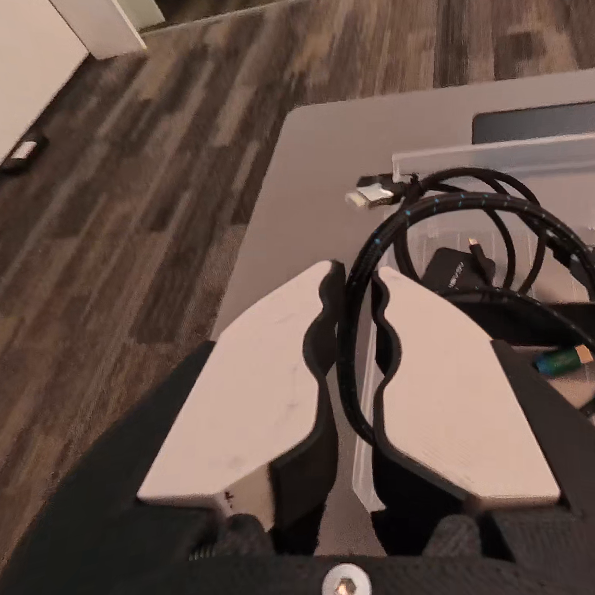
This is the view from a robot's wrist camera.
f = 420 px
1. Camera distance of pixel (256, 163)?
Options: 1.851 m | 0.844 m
1.851 m
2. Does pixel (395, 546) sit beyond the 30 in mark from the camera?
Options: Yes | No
No
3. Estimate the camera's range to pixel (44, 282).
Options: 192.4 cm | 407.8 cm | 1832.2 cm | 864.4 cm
192.4 cm
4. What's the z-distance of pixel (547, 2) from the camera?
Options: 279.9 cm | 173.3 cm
173.3 cm
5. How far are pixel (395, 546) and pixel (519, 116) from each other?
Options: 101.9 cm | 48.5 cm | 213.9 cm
48.5 cm
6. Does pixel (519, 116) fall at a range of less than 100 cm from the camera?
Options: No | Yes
Yes
